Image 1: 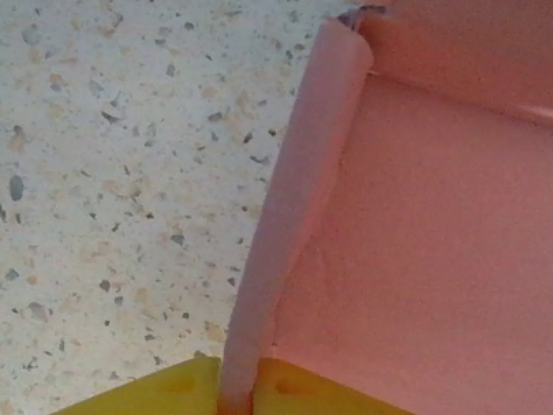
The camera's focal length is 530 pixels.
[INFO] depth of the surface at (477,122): 108 mm
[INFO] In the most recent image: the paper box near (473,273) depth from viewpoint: 111 mm
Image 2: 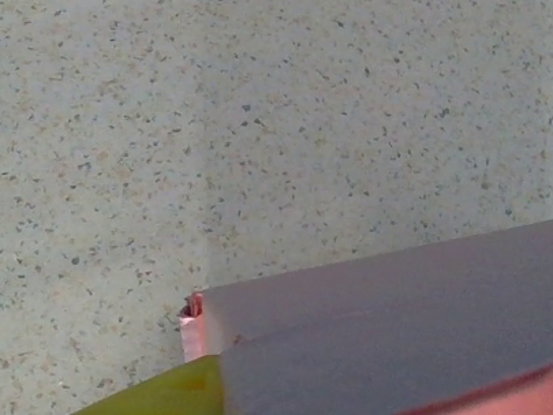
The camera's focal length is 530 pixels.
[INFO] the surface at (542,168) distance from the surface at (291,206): 144 mm
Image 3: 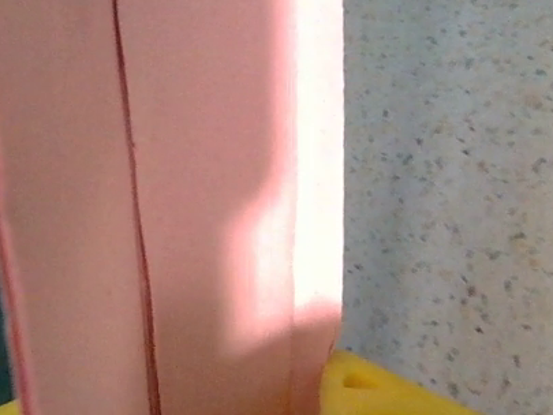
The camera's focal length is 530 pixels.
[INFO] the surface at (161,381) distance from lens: 64 mm
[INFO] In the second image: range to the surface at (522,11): 333 mm
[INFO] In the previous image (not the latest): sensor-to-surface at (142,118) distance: 249 mm
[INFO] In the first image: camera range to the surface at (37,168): 114 mm
